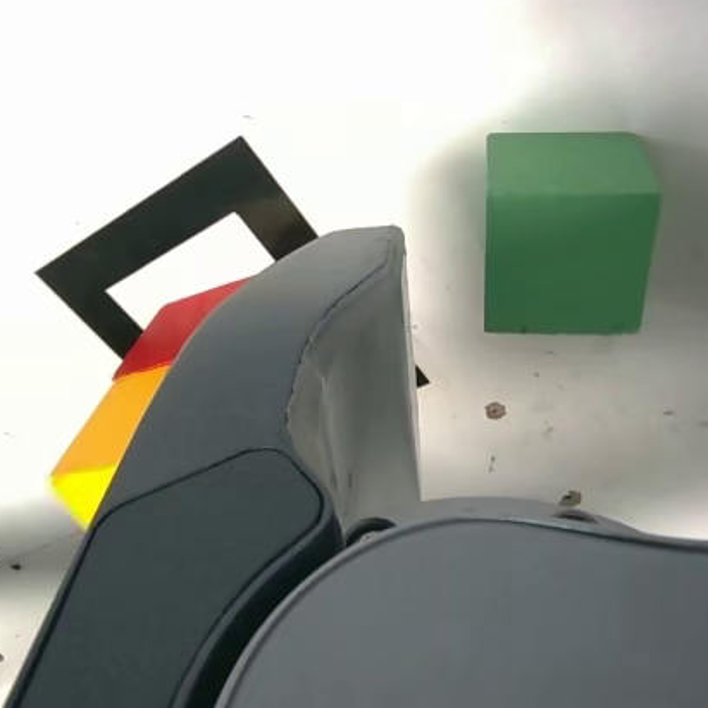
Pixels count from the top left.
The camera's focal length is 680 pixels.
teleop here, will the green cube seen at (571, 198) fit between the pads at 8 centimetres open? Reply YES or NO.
YES

